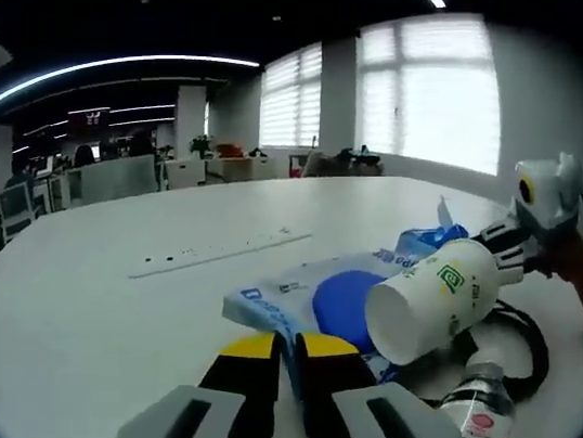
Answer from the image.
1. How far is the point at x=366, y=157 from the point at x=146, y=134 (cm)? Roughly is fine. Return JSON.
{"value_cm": 264}
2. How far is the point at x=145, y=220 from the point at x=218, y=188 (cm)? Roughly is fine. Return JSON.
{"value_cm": 39}
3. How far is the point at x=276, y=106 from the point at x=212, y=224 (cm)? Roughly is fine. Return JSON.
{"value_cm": 421}
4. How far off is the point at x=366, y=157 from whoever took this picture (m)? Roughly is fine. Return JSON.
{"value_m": 2.23}
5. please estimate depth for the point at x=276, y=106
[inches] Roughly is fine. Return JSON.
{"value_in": 159}
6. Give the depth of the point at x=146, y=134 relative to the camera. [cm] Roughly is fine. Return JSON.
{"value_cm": 235}
